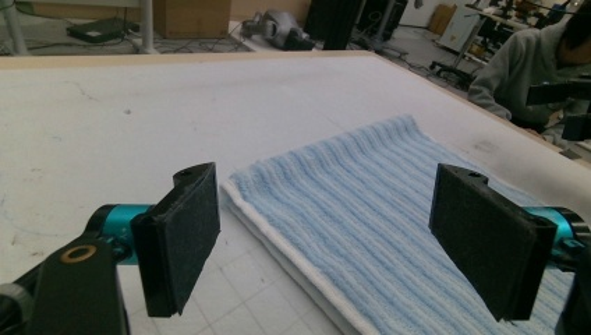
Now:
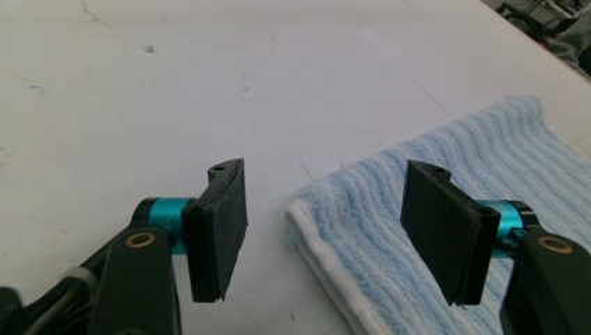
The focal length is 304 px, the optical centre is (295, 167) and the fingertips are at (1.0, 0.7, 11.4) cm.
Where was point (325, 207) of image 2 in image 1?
[244, 182]
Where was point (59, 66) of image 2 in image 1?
[69, 125]
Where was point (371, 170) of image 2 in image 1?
[276, 161]
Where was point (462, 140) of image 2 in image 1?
[346, 142]
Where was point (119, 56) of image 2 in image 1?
[107, 117]
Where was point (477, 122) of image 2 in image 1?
[359, 131]
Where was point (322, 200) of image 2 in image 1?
[242, 177]
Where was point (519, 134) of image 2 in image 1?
[397, 138]
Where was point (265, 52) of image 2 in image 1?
[209, 106]
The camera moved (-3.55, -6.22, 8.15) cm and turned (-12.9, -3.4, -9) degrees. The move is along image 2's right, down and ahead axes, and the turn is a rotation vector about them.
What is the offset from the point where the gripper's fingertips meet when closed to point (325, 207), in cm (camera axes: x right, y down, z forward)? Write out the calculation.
In image 1: (244, 182)
Lens distortion: small
Without the rotation = (244, 182) rotated by (12.9, 3.4, 9) degrees = (265, 107)
Shift in y = 107 - 207 = -100 px
Pixels from centre = 107 - 167 = -60 px
Depth = (focal length * move down - pixels from centre * move ahead) / shift = (304 * (-6.22) - (-60) * 8.15) / (-100) = (-1890.88 - (-489)) / (-100) = -1401.88 / (-100) = 14.0 cm
Right of the camera = (x - centre x) * depth / focal length = (325 - 295) * 14.0 / 304 = 1.4 cm
Down from the camera = (y - centre y) * depth / focal length = (207 - 167) * 14.0 / 304 = 1.8 cm
Offset = (right, down, depth) - fingertips = (1.4, 1.8, 14.0) - (1.0, 0.7, 11.4) = (0.4, 1.1, 2.6) cm
Is that point where the fingertips would close? no
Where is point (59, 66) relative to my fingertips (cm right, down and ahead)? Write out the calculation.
In image 1: (69, 125)
Lens distortion: small
Without the rotation = (69, 125) rotated by (12.9, 3.4, 9) degrees = (96, 20)
Shift in y = 20 - 66 = -46 px
Pixels from centre = 20 - 167 = -147 px
Depth = (focal length * move down - pixels from centre * move ahead) / shift = (304 * (-6.22) - (-147) * 8.15) / (-46) = (-1890.88 - (-1198.05)) / (-46) = -692.83 / (-46) = 15.1 cm
Right of the camera: about -11.9 cm
Down from the camera: about -5.1 cm
Offset = (right, down, depth) - fingertips = (-11.9, -5.1, 15.1) - (1.0, 0.7, 11.4) = (-12.9, -5.8, 3.7) cm
Is that point where the fingertips would close? no
